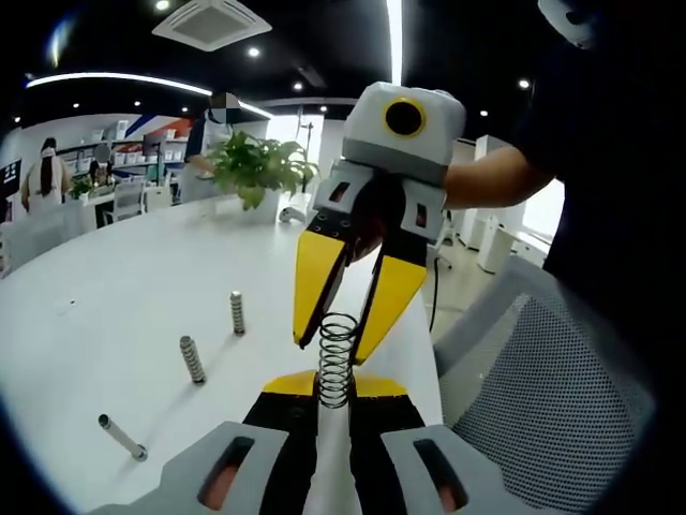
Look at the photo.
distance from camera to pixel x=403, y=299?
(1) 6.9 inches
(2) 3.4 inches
2
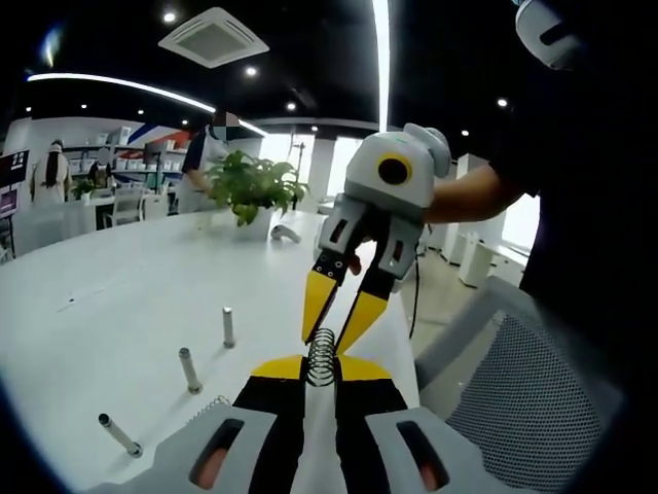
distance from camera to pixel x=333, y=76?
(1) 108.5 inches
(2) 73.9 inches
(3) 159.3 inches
1
